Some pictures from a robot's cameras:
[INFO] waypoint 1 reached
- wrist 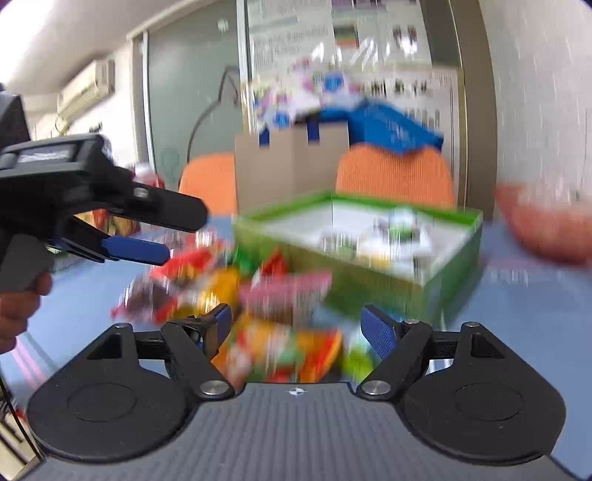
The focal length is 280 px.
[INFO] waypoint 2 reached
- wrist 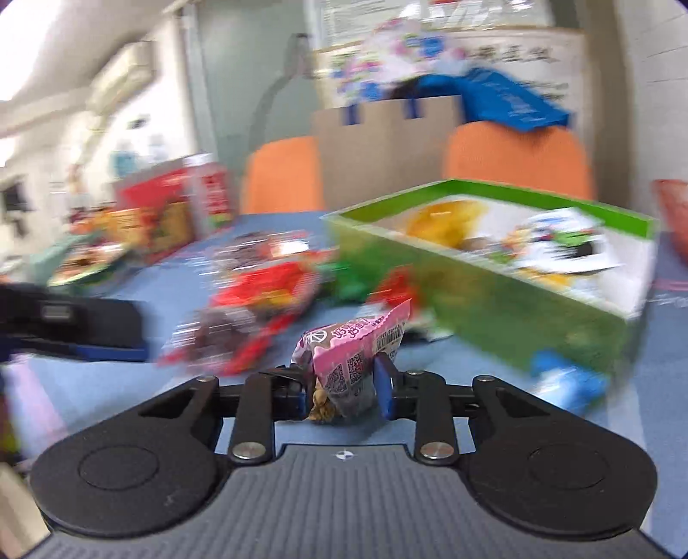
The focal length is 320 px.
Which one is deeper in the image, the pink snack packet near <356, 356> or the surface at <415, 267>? the surface at <415, 267>
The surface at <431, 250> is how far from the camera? 20.2 centimetres
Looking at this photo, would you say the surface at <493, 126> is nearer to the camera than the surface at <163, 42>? yes
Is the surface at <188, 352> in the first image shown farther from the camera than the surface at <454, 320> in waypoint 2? no
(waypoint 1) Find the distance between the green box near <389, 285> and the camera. 19.6 centimetres
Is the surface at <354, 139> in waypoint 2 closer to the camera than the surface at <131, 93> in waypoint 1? yes
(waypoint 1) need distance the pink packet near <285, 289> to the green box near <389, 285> 7.8 centimetres
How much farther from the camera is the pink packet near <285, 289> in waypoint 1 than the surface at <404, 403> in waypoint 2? 11.9 centimetres
